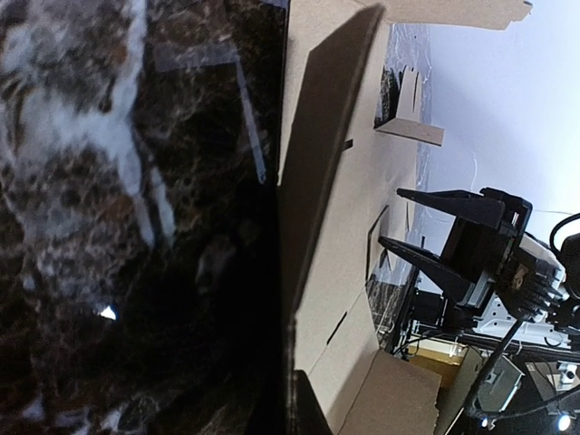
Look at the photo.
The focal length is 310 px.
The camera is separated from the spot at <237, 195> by 8.2 cm.
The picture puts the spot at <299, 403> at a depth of 7.0 cm.
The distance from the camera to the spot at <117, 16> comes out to 4.2 cm.
